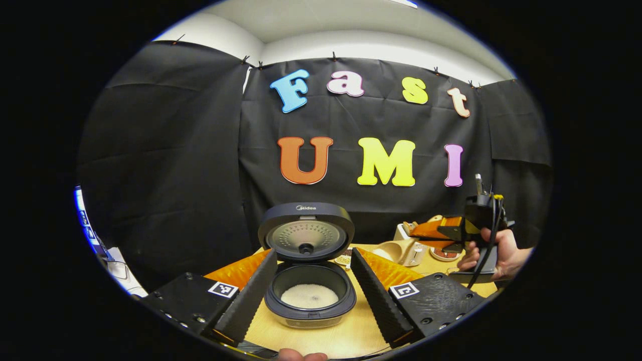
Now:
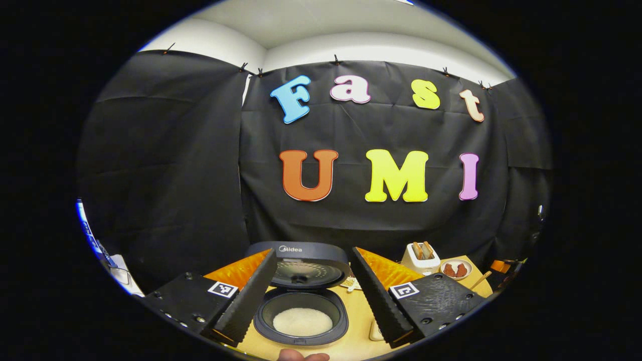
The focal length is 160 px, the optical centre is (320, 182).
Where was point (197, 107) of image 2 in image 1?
[200, 95]
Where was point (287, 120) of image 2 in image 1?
[285, 110]
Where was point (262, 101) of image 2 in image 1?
[262, 91]
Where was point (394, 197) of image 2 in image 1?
[384, 181]
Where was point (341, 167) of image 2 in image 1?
[335, 152]
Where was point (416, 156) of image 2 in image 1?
[404, 144]
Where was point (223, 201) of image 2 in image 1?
[222, 185]
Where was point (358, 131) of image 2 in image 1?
[352, 121]
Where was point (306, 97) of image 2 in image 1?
[304, 89]
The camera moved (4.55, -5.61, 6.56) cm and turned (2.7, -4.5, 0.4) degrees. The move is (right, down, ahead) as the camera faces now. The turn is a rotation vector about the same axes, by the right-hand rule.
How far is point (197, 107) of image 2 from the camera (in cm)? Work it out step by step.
Same point in image 1: (200, 95)
Lens distortion: too large to triangulate
Depth ≈ 58.5 cm
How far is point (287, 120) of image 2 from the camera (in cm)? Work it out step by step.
Same point in image 1: (285, 110)
Lens distortion: too large to triangulate
Depth ≈ 84.5 cm
